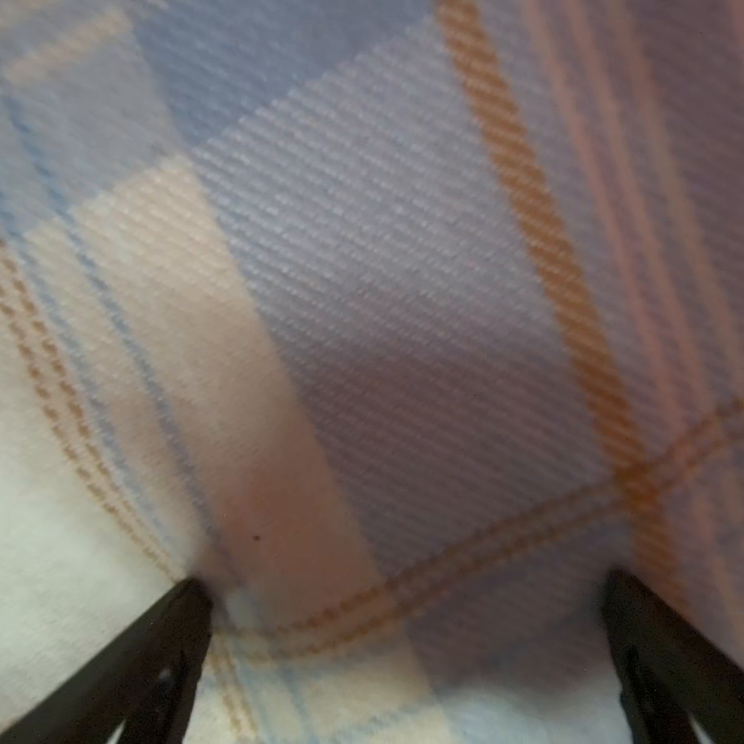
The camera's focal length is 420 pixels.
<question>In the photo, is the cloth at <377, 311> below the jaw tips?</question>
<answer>no</answer>
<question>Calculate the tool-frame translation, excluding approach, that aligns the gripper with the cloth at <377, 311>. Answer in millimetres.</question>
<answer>6 mm left; 54 mm up</answer>
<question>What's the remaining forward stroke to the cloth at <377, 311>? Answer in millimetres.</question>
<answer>30 mm</answer>
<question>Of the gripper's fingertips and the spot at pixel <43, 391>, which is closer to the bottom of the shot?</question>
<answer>the gripper's fingertips</answer>
